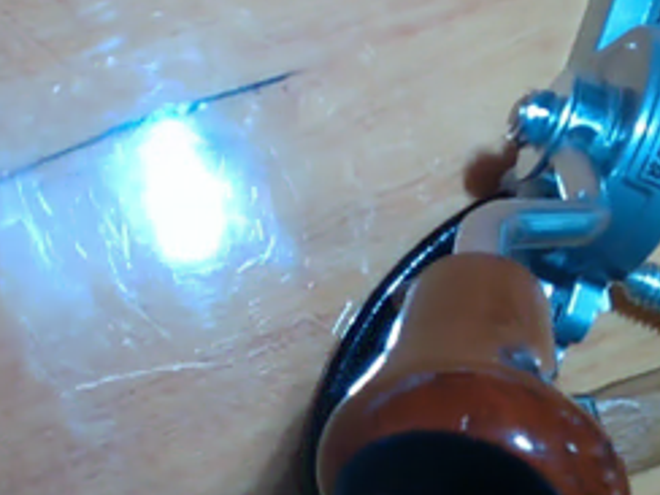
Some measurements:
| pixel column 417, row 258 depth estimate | 42 centimeters |
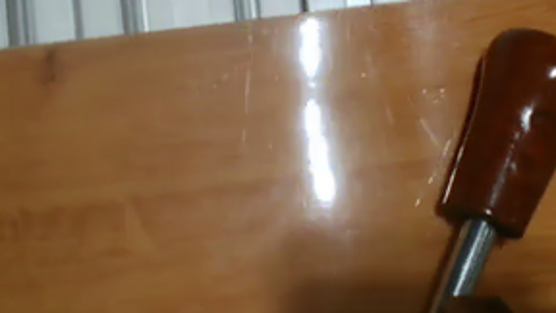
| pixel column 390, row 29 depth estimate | 34 centimeters |
